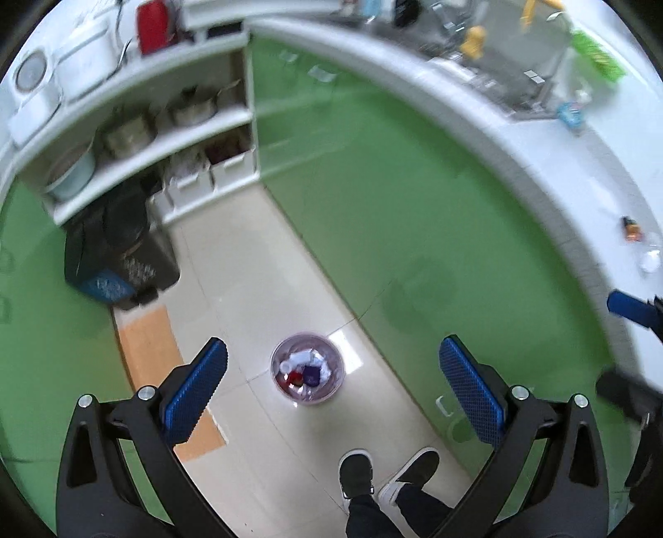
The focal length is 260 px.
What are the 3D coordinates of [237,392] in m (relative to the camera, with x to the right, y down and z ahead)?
(-0.327, 0.437, 0.778)

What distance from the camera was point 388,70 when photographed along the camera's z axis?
10.19 inches

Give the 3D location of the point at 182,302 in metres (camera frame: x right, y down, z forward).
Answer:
(-0.599, 0.140, 0.899)

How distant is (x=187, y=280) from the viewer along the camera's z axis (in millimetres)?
943

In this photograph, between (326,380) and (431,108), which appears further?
(326,380)

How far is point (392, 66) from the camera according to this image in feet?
0.829

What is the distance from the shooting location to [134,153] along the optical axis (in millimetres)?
687

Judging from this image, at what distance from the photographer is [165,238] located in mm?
917

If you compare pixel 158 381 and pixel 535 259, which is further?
pixel 158 381

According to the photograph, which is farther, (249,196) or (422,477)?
(249,196)

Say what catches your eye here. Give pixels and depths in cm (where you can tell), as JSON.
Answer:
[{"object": "blue label", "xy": [107, 286]}, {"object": "orange mat", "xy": [165, 372]}, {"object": "green cabinet fronts", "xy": [393, 207], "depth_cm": 43.5}, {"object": "pale tiled floor", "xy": [257, 289], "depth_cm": 96.1}, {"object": "pink waste bin", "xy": [307, 372], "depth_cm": 78.1}]

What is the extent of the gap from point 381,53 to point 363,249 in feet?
1.436

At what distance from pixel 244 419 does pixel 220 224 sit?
0.827 m

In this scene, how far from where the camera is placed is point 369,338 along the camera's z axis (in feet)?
3.022

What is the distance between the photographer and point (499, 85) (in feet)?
1.030

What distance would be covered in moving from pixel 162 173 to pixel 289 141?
663mm

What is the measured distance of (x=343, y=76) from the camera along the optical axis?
0.341m

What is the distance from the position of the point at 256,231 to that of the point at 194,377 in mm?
1063
